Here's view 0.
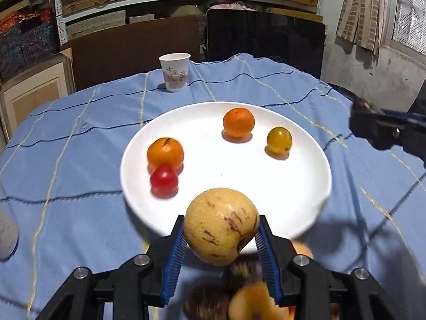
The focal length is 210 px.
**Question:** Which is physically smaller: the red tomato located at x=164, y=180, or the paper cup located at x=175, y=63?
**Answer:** the red tomato

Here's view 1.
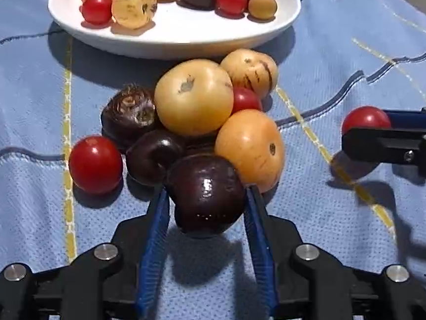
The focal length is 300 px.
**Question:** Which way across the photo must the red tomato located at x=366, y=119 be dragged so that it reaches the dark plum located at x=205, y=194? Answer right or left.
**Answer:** left

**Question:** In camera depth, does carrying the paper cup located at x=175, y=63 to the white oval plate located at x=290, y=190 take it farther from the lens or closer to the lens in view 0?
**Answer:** closer

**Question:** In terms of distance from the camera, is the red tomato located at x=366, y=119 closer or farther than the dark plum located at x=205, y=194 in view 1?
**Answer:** farther

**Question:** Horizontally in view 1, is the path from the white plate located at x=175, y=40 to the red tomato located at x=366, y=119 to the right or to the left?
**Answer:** right

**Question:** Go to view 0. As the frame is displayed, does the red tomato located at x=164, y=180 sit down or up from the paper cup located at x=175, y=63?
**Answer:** down

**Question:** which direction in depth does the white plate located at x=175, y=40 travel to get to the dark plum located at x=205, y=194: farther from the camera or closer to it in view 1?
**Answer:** closer

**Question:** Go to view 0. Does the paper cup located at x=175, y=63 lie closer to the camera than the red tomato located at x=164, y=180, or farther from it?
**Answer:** farther

